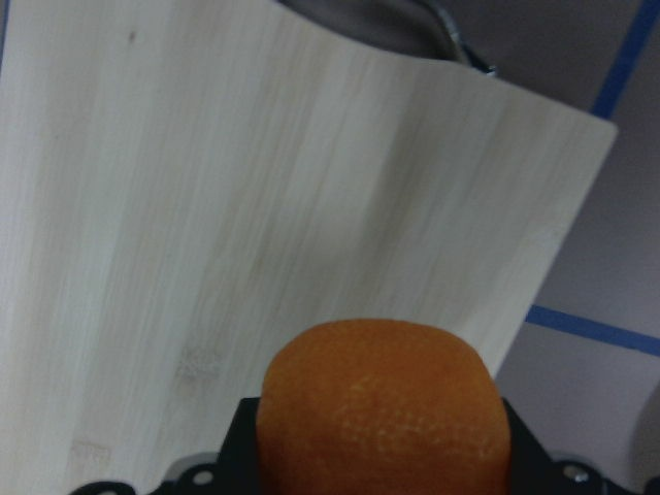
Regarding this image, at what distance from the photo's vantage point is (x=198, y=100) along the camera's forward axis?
187mm

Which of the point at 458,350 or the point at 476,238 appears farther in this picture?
the point at 476,238

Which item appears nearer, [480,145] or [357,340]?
[357,340]

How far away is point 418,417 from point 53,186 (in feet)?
0.55

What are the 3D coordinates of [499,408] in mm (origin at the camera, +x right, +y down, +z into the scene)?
(47, 45, 135)

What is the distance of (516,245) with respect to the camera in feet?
0.71

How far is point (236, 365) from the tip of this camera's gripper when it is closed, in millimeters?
86

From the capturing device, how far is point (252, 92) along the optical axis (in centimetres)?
18.8

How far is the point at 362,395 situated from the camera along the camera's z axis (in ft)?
0.42

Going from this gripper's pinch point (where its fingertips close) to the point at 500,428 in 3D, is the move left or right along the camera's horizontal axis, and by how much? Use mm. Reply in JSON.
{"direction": "right", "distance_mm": 33}

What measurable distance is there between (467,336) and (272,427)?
0.421 ft

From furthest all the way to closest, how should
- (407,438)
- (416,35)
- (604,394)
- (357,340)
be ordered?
(604,394) → (416,35) → (357,340) → (407,438)

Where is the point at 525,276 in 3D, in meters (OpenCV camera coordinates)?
(0.090, 0.013, 0.223)

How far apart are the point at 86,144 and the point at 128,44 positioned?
0.139ft

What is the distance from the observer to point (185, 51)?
182 millimetres

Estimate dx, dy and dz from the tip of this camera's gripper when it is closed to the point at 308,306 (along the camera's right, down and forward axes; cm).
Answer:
(-2.3, -3.1, 5.8)

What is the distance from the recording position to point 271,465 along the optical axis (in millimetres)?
128

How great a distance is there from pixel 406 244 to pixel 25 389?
18.7 centimetres

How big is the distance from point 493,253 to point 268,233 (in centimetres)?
10.2

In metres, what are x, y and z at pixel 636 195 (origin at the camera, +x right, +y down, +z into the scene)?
(0.143, -0.025, 0.224)

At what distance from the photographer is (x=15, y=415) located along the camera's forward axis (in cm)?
22.4

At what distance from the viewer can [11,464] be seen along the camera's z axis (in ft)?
0.76

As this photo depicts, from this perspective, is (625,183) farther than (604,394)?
No

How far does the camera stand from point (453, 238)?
214mm

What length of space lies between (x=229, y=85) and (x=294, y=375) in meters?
0.12

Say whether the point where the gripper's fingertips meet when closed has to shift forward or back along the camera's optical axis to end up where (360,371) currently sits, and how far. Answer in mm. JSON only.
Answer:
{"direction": "back", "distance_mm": 27}

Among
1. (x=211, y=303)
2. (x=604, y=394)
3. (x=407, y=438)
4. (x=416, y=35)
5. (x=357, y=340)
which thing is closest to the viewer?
(x=407, y=438)
